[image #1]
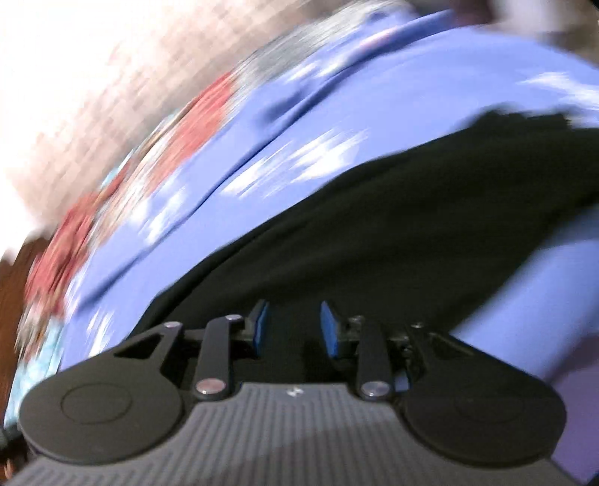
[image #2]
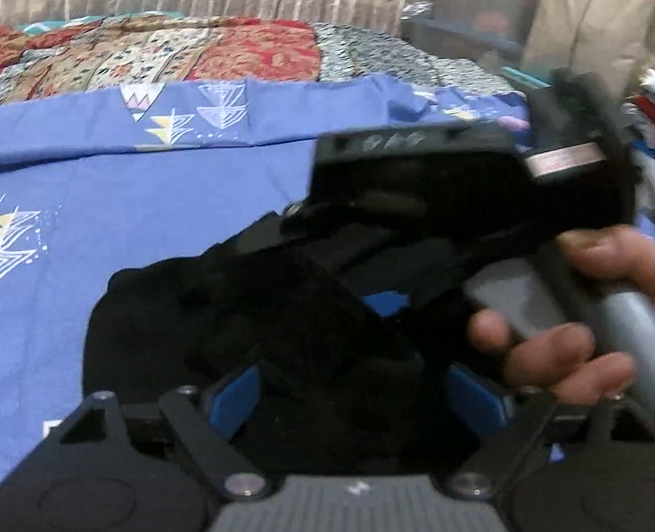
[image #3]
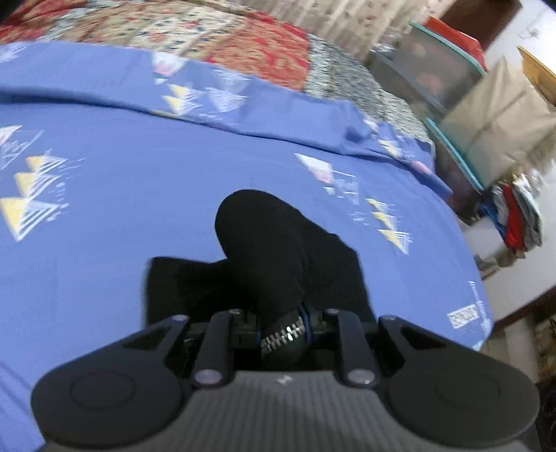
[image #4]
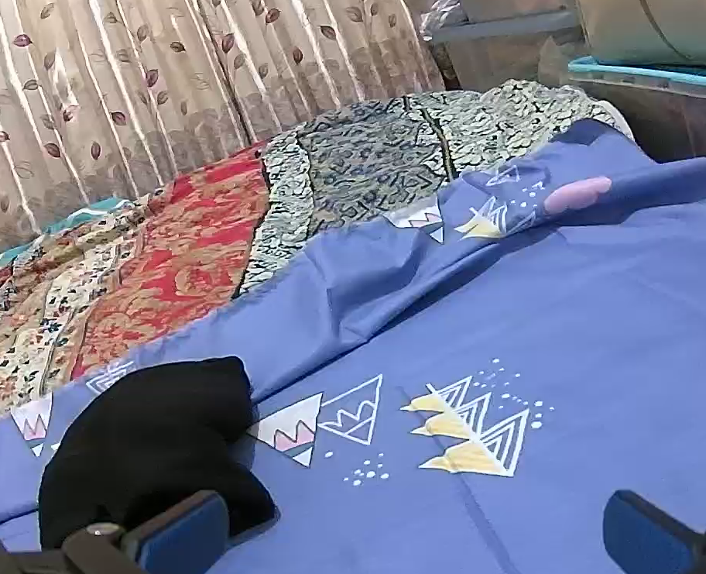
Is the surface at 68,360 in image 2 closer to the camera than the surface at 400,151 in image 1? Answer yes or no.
yes
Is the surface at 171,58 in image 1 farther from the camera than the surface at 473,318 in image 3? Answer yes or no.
yes
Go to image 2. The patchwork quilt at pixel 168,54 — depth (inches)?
22.9
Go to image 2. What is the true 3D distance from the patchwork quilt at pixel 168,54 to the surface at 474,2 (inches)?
41.4
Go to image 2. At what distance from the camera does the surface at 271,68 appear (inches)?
24.9
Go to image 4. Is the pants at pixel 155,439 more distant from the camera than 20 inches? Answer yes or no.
no
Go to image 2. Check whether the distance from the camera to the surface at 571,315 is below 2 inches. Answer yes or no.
no
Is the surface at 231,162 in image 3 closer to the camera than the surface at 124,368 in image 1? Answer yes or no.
no
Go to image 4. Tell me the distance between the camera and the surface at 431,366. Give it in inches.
20.5
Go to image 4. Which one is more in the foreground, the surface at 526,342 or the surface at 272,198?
surface at 526,342
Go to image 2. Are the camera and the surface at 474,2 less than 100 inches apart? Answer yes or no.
yes
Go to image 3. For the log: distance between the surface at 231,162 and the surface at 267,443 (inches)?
15.5
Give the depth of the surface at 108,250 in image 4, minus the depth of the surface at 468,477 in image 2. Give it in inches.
34.2
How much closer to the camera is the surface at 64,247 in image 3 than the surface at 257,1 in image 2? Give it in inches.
37.0
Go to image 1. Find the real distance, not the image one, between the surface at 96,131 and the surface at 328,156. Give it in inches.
55.4
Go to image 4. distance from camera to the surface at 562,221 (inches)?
24.8
